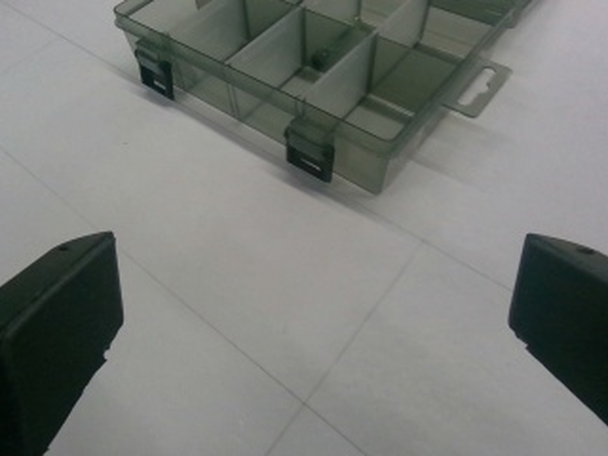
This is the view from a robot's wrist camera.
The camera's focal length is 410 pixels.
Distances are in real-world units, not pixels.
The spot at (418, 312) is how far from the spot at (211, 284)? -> 3.7 inches
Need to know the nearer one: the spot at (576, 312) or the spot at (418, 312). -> the spot at (576, 312)
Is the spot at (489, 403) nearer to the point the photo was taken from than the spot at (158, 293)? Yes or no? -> yes
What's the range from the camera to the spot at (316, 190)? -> 8.6 inches
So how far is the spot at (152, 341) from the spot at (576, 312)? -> 6.1 inches
